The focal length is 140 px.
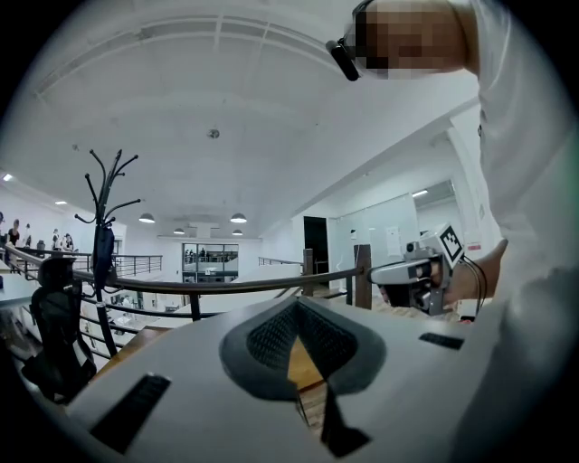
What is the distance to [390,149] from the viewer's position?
1067 millimetres

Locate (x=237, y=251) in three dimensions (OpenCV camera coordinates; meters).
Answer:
(-3.066, 1.179, 7.209)

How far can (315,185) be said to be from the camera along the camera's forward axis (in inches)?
90.50

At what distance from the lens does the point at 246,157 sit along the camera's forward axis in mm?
3133

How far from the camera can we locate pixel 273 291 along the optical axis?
248.1cm

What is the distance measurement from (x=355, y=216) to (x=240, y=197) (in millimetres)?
4232

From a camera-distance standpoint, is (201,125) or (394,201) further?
(394,201)

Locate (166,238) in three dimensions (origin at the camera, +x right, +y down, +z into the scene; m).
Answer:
(-6.604, 0.397, 5.591)

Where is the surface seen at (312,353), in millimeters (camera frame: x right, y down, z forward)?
(14, 89, 78)

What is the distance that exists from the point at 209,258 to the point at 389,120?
26.886ft

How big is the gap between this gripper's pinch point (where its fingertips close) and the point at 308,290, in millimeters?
2812

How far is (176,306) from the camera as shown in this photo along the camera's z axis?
467.9 centimetres

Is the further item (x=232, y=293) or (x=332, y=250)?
(x=332, y=250)

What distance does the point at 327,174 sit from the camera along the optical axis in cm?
197.4

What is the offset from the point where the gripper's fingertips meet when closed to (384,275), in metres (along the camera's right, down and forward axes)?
(0.132, 0.015, 0.071)

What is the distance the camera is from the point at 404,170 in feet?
8.06

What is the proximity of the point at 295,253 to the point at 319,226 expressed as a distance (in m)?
1.32

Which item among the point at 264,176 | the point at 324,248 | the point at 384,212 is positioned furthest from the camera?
the point at 324,248

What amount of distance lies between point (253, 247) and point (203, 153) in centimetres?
557.7

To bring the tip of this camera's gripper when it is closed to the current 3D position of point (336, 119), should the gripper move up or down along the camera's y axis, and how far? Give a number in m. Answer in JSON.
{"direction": "up", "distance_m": 1.783}

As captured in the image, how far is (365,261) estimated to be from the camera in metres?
1.45

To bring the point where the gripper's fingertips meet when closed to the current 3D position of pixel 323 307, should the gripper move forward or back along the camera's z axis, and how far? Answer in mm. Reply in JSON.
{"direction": "back", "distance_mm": 22}

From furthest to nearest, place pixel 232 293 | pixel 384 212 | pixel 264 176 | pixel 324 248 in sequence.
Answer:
pixel 324 248
pixel 264 176
pixel 384 212
pixel 232 293

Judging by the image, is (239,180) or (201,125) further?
(239,180)

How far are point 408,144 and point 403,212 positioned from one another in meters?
2.21

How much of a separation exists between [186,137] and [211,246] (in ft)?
18.84

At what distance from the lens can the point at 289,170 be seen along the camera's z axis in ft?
10.95
